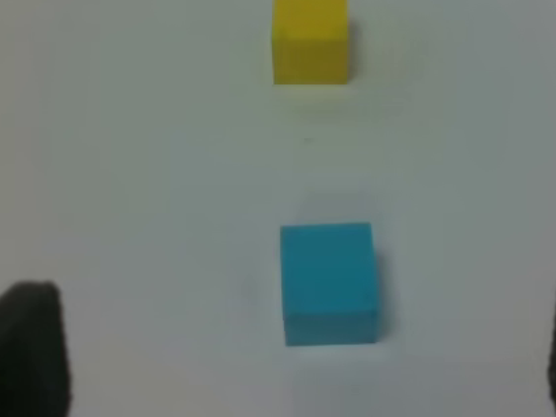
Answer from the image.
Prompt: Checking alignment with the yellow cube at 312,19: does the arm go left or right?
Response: right

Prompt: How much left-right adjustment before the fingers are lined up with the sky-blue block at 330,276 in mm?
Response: right: 26

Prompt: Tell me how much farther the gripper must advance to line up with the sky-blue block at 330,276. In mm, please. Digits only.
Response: 189

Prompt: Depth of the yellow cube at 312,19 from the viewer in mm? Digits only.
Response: 431

